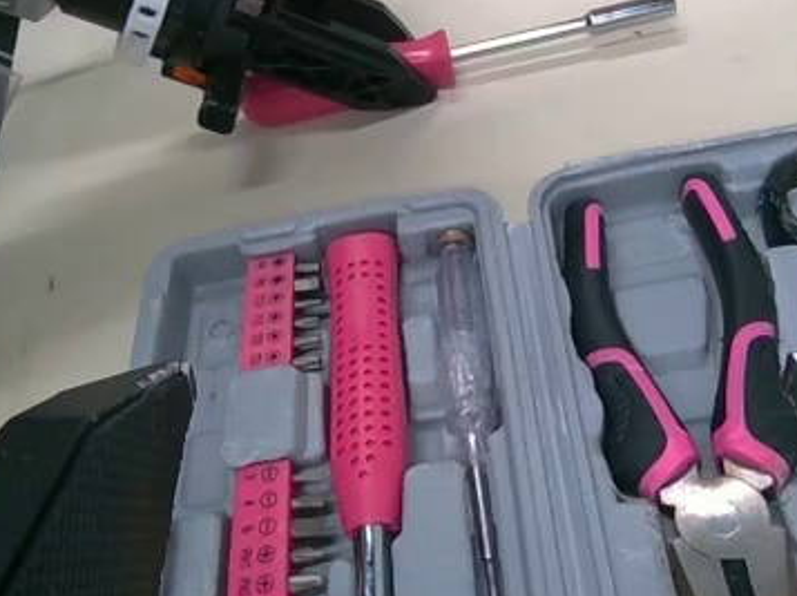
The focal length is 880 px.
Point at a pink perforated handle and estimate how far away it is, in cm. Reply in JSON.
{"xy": [369, 389], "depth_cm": 24.7}
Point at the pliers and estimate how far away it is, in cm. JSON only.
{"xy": [731, 565], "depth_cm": 20.0}
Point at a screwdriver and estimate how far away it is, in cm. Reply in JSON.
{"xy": [458, 277], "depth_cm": 26.8}
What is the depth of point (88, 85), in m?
0.41
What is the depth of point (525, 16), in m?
0.37
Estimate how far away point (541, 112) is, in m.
0.33
